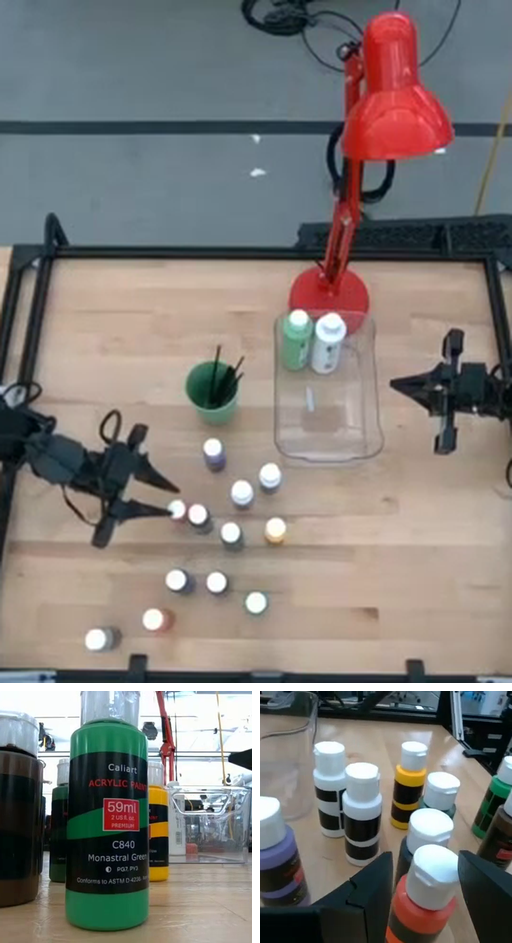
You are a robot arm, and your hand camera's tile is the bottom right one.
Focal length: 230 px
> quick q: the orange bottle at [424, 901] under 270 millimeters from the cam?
Yes.
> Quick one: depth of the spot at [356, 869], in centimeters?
The spot at [356, 869] sits about 22.9 centimeters away.
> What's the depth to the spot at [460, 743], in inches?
Close to 20.9 inches.
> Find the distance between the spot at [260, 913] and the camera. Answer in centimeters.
Somewhere near 3.7 centimeters.
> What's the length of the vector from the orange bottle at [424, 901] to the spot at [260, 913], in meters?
I get 0.087 meters.
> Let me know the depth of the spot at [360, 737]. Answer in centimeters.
That's 49.8 centimeters.
